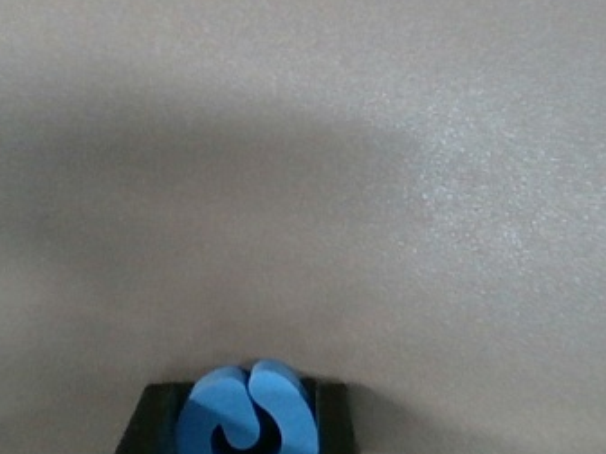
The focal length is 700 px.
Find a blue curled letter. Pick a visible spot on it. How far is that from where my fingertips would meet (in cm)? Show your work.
Where the fingertips would meet: at (246, 420), depth ≈ 16.4 cm
Blue curled letter: at (246, 436), depth ≈ 14.6 cm
Ahead = object depth − fingertip depth = 14.6 − 16.4 = -1.8 cm
Right of the fingertips ≈ 0.1 cm
Down from the fingertips ≈ -0.3 cm
Total distance = √(ahead² + right² + down²) = √((-1.8)² + 0.1² + (-0.3)²) = 1.8 cm
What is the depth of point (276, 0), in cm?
15.3
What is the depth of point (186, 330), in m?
0.154
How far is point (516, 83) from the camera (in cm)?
15.3
